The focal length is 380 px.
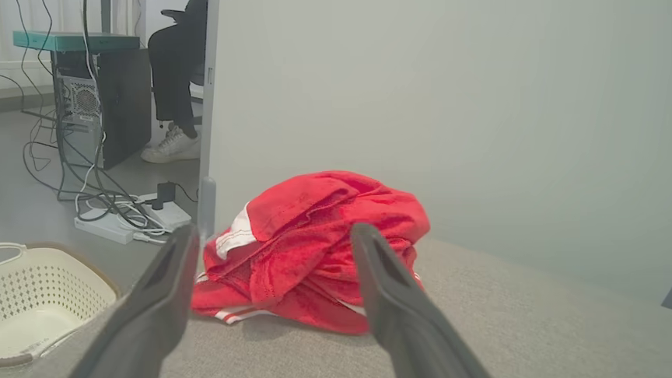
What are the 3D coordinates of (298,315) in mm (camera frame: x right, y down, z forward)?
(-30, 99, 303)

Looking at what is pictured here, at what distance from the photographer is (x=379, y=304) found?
7.9cm

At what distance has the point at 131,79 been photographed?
143.4 cm

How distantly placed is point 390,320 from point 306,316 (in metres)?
0.242

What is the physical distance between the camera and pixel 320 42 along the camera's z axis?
28.65 inches

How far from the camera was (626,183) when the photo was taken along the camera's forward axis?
0.679 m

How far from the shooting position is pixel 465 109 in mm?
706

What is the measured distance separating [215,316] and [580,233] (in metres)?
0.663

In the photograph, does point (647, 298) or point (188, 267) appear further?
point (647, 298)

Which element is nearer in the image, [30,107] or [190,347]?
[190,347]

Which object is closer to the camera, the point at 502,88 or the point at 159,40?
the point at 502,88

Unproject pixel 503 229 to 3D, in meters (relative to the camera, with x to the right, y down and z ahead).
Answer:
(0.302, 0.073, 0.753)

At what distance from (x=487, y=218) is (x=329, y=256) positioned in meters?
0.542

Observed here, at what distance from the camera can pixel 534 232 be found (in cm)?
74.1

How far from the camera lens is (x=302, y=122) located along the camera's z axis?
2.589ft

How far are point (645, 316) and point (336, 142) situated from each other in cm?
52.6

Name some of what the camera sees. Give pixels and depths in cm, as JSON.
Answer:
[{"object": "white basket", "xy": [26, 288], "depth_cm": 66.1}, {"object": "red garment", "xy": [312, 245], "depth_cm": 28.6}]

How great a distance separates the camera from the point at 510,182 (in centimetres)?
72.5
